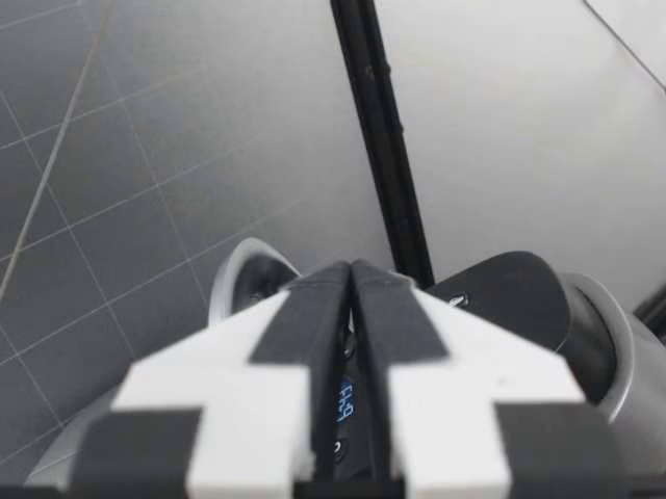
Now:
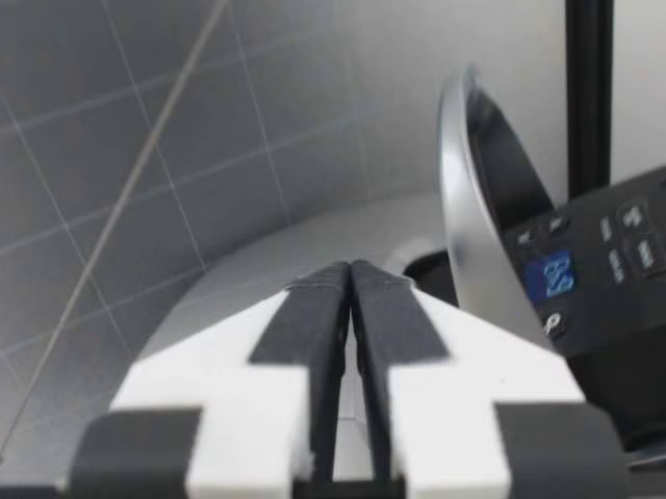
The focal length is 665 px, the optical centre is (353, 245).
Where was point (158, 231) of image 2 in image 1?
[10, 399]
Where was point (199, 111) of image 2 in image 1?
[35, 286]
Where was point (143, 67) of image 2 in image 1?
out of view
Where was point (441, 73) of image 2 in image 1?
[260, 211]
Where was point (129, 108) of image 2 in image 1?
out of view
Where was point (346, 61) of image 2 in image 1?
[169, 218]
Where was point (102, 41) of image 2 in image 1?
out of view
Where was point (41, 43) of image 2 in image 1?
out of view
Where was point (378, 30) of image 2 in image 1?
[194, 187]
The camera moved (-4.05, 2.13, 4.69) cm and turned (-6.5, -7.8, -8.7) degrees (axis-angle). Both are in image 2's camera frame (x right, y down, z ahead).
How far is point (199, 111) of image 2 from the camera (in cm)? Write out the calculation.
Match in image 1: (35, 286)
Lens distortion: small
Without the rotation = (35, 286) rotated by (6.5, 7.8, 8.7) degrees = (142, 171)
Parallax in y = 171 - 111 = 60 px
Pixels from centre = 171 - 245 = -74 px
Depth = (focal length * move down - pixels from centre * move ahead) / parallax = (665 * 2.13 - (-74) * 4.69) / 60 = (1416.45 - (-347.06)) / 60 = 1763.51 / 60 = 29.4 cm
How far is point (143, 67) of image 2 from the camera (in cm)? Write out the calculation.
Match in image 1: out of view, so can't triangulate
Depth by eye ≈ 28.0 cm
